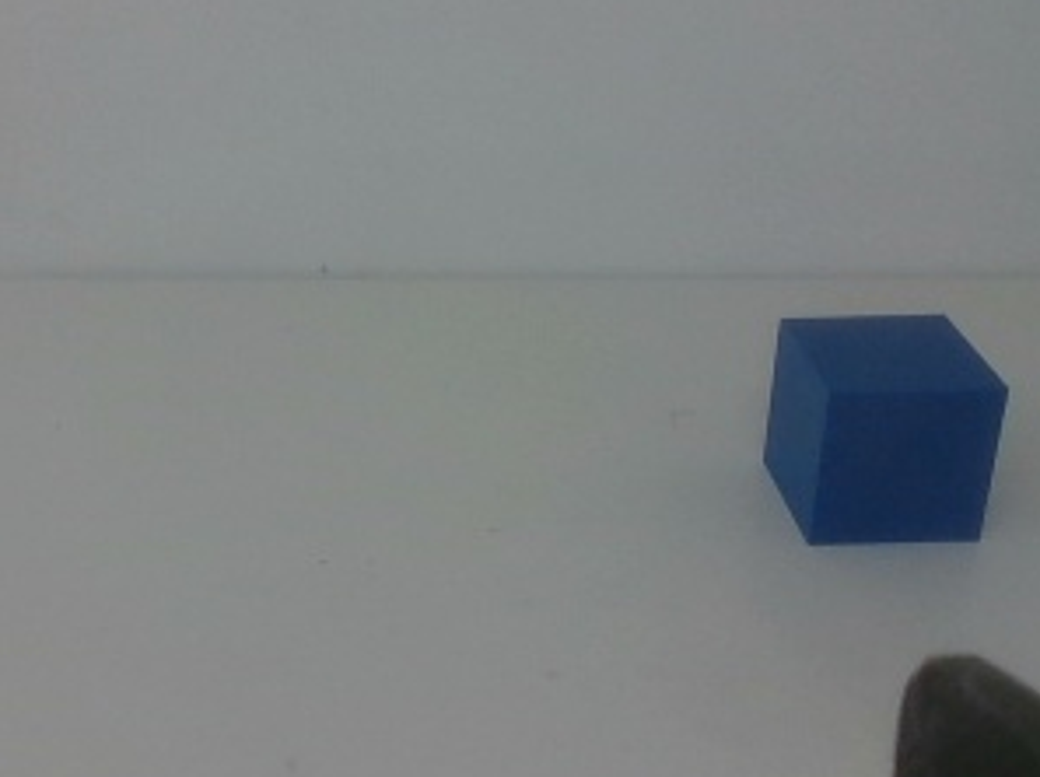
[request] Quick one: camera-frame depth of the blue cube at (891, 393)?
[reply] The blue cube at (891, 393) lies at roughly 44.0 cm from the camera.
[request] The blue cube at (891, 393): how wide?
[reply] The blue cube at (891, 393) has a width of 6.6 cm.
